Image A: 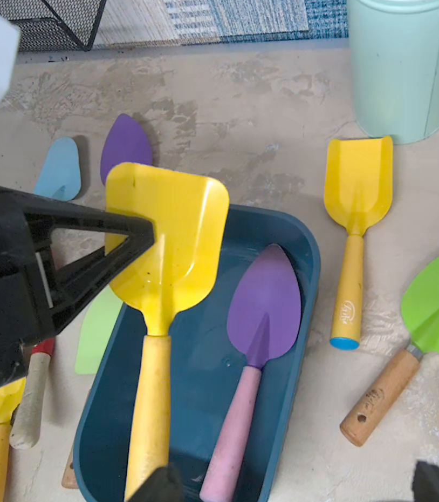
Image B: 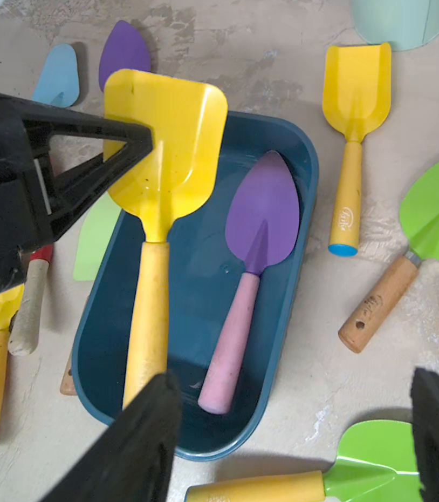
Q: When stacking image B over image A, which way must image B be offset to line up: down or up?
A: down
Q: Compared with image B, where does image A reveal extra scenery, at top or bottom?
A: top
